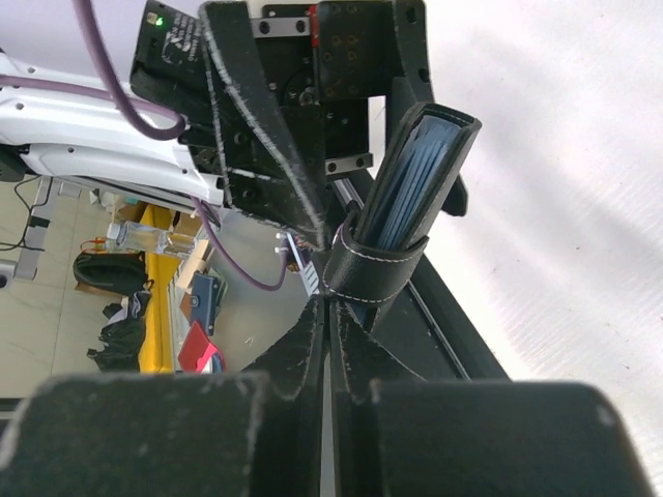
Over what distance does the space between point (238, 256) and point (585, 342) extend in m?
0.573

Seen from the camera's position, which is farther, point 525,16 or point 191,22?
point 525,16

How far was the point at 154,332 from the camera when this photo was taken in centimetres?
235.0

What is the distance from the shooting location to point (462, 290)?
358 millimetres

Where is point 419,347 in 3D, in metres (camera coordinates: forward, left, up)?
(0.377, -0.081, -0.087)

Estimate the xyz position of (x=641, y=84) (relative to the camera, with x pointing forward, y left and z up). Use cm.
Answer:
(28.1, -21.7, 11.9)

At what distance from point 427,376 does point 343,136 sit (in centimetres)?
22.9

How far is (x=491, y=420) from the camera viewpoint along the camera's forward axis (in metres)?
0.031

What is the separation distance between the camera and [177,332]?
86.5 cm

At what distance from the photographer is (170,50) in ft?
0.812

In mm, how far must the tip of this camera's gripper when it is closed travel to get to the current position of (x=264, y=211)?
81

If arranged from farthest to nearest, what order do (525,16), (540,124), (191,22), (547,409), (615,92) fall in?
(525,16), (540,124), (615,92), (191,22), (547,409)

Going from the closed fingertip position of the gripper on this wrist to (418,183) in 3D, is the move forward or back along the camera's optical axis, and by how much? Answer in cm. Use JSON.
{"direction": "back", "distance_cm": 3.2}

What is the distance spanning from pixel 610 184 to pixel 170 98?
1.028 ft

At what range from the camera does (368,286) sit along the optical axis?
12.9 centimetres

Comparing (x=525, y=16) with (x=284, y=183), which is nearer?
(x=284, y=183)

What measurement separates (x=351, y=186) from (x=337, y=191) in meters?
0.020

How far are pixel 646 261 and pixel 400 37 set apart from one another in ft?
0.686

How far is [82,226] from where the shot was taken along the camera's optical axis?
3.107 m

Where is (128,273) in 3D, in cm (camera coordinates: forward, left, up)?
(263.6, 133.5, -13.2)

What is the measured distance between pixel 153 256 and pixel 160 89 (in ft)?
8.987

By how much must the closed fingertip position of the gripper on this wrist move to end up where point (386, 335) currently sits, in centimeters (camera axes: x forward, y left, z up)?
(26.1, -5.6, -6.6)

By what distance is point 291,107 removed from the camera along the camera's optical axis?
0.728ft

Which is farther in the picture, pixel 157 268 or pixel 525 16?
pixel 157 268

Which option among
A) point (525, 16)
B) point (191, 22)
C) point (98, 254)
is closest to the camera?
point (191, 22)

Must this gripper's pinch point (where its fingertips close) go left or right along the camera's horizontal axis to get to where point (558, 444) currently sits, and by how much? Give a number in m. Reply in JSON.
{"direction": "right", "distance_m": 0.018}

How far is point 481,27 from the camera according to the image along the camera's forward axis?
40.7 centimetres
